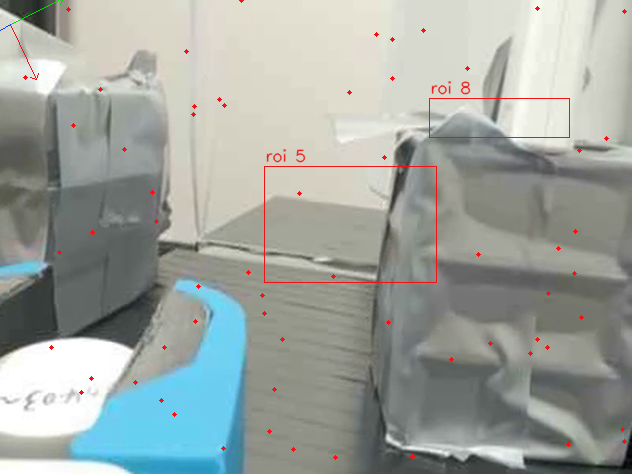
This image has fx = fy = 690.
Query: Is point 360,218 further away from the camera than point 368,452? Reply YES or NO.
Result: YES
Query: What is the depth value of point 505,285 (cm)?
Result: 24.5
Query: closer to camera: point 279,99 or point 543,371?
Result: point 543,371
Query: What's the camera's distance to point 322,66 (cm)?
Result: 88.4
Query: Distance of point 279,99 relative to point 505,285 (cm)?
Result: 70.2
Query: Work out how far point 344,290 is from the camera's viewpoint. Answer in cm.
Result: 40.5
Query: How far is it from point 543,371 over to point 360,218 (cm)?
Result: 32.0
